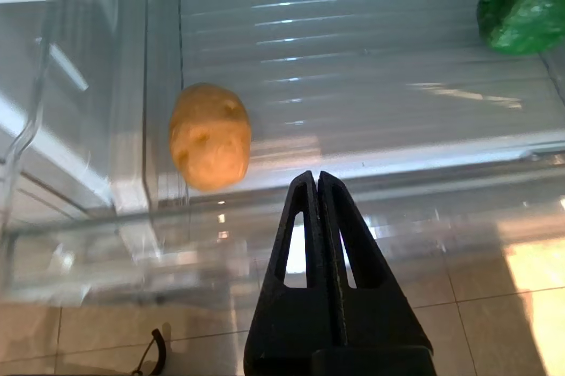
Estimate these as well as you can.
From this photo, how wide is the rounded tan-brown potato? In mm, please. around 62 mm
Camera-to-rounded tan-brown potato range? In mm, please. around 258 mm
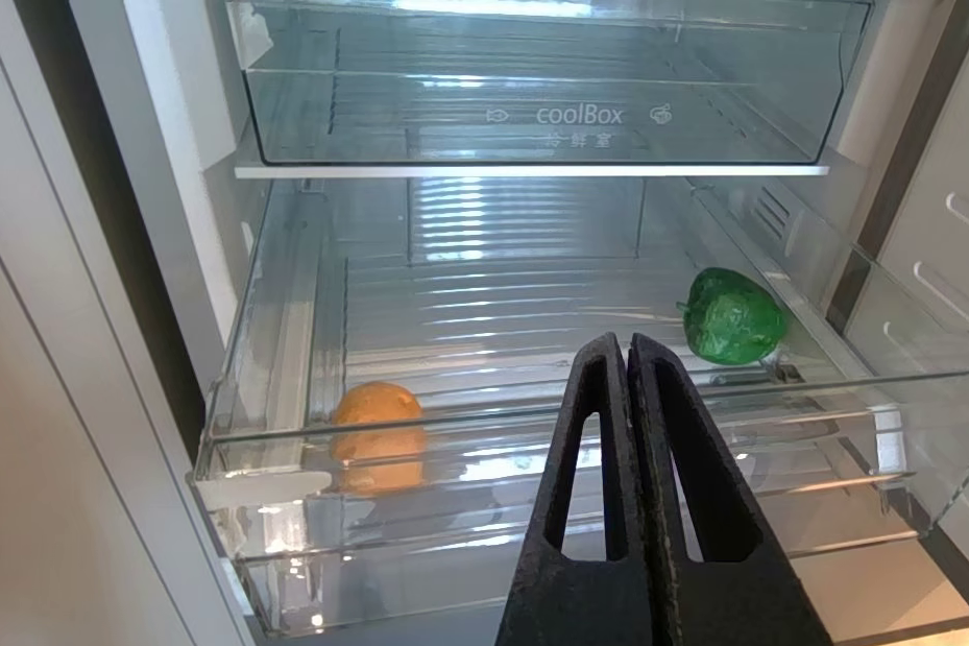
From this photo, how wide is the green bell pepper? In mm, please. around 88 mm
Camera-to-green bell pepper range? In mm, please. around 554 mm
